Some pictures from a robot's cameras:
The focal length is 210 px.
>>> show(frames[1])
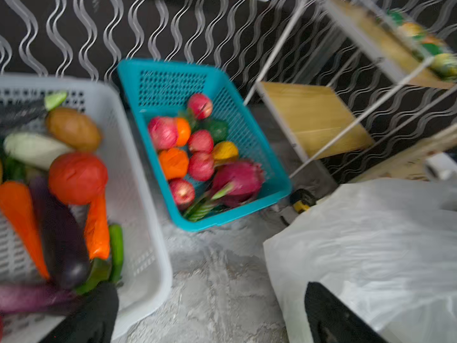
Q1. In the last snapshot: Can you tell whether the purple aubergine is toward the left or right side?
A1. Left.

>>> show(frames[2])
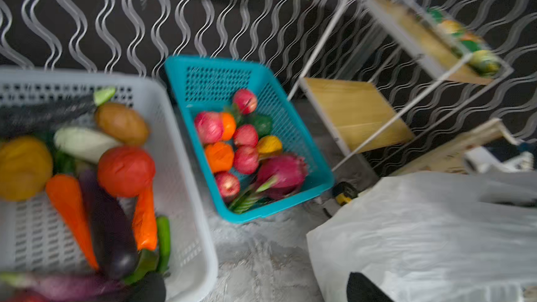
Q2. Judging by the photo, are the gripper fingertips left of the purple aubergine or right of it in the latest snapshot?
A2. Right.

